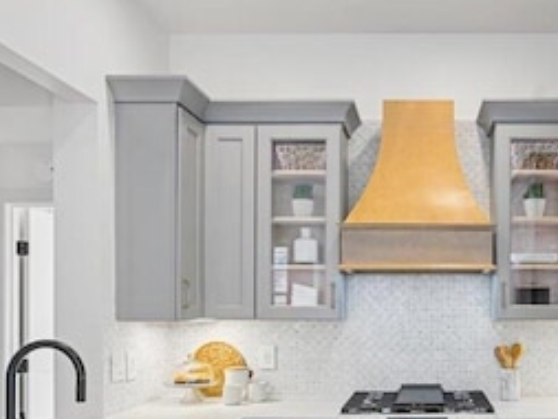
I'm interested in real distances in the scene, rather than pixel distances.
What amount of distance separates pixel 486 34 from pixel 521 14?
0.31 metres

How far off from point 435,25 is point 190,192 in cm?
158

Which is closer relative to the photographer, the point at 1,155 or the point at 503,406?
the point at 503,406

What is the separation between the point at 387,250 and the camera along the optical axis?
11.8ft

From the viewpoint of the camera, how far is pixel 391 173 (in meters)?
3.75

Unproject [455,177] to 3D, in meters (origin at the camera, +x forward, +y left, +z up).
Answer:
(3.67, -0.93, 0.17)

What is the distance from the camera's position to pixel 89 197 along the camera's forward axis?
3473mm

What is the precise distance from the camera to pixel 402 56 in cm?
407

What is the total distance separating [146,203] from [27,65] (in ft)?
2.97

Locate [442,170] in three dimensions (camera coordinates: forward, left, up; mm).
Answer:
(3692, -860, 204)

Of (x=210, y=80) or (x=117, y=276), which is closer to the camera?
(x=117, y=276)

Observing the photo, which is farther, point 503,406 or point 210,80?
point 210,80

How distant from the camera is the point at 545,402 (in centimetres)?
356

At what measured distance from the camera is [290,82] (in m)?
4.17

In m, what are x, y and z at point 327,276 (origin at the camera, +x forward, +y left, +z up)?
(3.74, -0.26, -0.36)

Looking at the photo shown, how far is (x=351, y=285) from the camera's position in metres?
3.99

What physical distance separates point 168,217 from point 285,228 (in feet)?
2.02

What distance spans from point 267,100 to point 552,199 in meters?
1.63

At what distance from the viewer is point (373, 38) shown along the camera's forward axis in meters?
4.10

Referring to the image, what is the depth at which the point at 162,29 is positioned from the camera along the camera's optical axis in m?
4.22

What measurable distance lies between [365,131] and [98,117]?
1401mm
